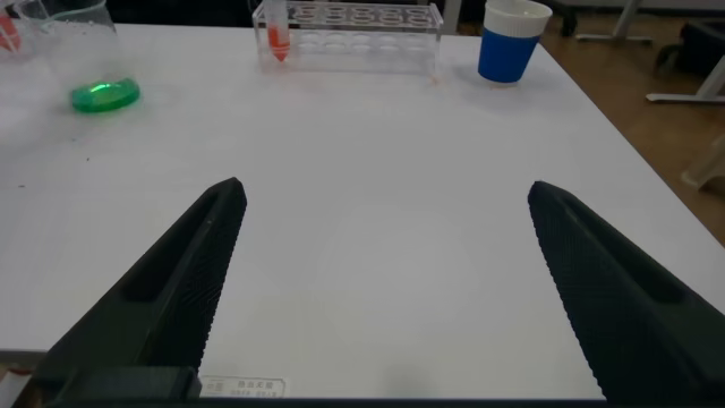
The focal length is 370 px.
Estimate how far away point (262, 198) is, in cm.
32.8
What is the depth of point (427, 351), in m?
0.233
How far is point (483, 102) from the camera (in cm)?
46.1
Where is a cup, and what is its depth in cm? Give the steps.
Location: (517, 17)
Opposite edges: (483, 37), (534, 44)
Size in the image = sqrt((534 - 483)**2 + (44 - 37)**2) = 51 px
True size ~ 6.2 cm
Distance = focal length * true size / size in the image = 370 * 6.2 / 51 = 45.0 cm
